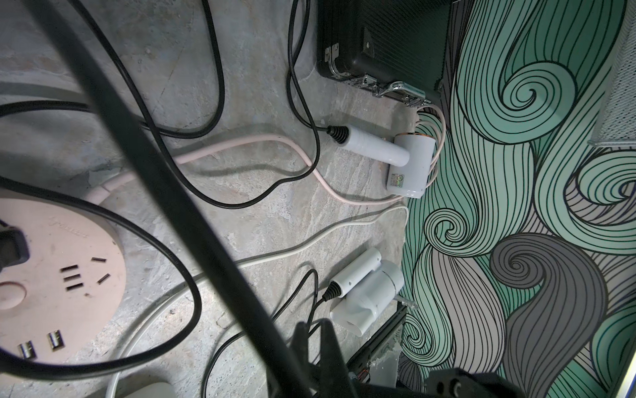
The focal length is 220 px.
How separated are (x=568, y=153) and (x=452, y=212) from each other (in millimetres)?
218

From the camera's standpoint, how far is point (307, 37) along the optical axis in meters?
0.28

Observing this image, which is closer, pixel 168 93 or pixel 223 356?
pixel 168 93

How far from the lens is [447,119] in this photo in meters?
0.53

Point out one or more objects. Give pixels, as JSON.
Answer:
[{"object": "thick black cord", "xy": [154, 172]}]

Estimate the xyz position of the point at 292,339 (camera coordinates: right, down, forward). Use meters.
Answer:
(-0.007, 0.046, 0.081)

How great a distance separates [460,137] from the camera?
0.52m

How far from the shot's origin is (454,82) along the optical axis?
1.663 ft

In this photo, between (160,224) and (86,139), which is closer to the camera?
(86,139)

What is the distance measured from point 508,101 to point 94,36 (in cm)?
62.7

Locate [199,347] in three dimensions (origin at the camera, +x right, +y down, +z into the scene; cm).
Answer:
(-12.5, 14.8, 24.5)

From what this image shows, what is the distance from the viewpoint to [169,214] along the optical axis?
0.222ft

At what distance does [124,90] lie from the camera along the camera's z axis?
0.558 feet

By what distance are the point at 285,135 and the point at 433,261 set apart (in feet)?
1.76

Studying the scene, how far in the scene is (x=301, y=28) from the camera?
0.876ft

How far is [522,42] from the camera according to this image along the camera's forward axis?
42.2cm

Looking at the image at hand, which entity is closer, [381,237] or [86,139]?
[86,139]

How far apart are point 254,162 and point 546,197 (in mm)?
552
